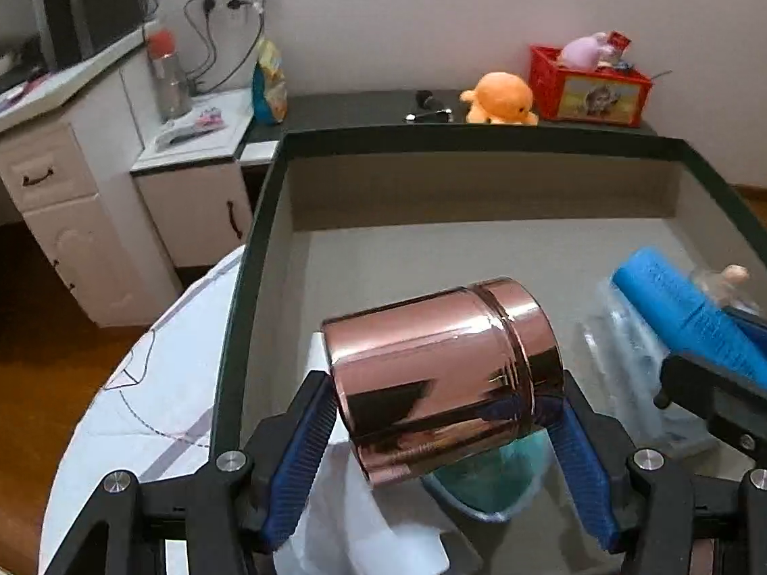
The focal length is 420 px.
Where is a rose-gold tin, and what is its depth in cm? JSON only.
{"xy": [439, 379], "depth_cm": 8.8}
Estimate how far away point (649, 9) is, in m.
1.039
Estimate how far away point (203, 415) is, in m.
0.160
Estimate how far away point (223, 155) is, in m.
0.830
